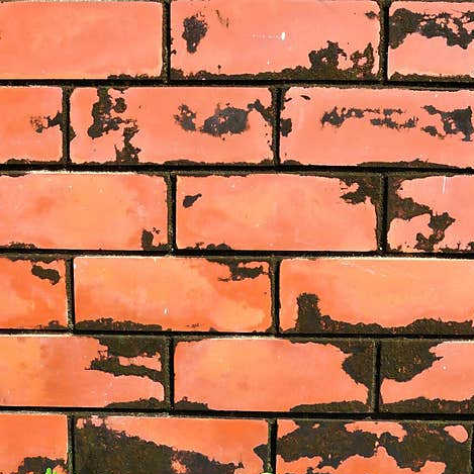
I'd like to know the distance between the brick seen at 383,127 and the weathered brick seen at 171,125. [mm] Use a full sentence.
Between the brick seen at 383,127 and the weathered brick seen at 171,125, the distance is 208 mm.
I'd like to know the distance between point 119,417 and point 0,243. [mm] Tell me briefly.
Between point 119,417 and point 0,243, the distance is 217 mm.
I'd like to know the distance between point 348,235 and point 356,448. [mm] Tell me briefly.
Between point 348,235 and point 356,448, the distance is 221 mm.
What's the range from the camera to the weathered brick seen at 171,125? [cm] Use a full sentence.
From the lens, the weathered brick seen at 171,125 is about 85.3 cm away.
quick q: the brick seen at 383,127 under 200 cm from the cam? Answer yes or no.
yes
